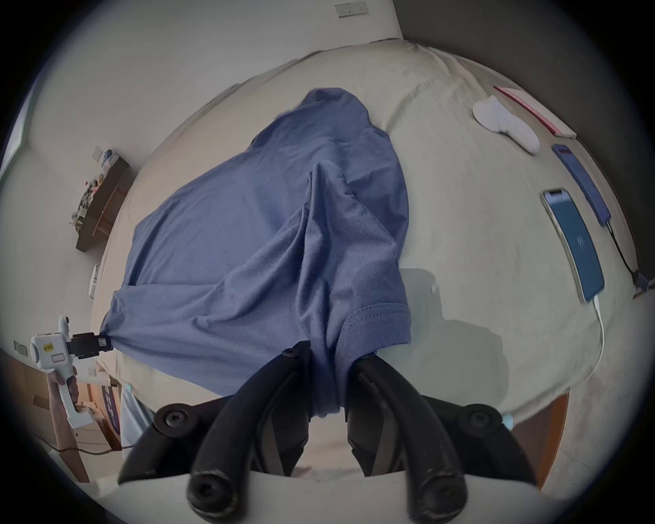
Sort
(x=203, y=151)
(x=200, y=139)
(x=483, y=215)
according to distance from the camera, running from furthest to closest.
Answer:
(x=200, y=139) → (x=203, y=151) → (x=483, y=215)

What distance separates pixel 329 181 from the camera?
7.18 inches

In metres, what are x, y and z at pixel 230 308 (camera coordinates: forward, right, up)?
(0.184, -0.102, -0.048)

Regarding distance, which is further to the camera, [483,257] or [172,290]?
[172,290]

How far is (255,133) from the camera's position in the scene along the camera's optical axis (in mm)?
339

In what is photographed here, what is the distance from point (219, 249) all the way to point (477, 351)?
302 millimetres

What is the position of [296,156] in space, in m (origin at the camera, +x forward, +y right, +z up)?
(0.247, -0.044, 0.151)

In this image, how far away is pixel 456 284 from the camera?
0.139 meters

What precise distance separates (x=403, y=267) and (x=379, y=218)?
0.170 feet

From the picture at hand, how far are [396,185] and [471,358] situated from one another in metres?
0.177

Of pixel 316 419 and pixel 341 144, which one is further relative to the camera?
pixel 341 144

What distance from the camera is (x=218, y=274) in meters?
0.216

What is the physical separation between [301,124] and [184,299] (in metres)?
0.330

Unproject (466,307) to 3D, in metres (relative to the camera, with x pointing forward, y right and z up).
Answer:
(0.130, 0.113, -0.037)

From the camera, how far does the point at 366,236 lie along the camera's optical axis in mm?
160

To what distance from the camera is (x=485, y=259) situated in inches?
5.40

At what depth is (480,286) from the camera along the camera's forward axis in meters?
0.131

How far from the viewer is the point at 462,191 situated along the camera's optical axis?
166 millimetres

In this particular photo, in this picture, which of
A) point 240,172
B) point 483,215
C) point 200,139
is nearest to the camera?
point 483,215

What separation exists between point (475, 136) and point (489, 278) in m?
0.218

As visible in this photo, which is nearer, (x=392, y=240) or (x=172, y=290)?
(x=392, y=240)

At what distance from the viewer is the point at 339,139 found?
0.792 feet

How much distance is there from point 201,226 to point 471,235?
1.169ft
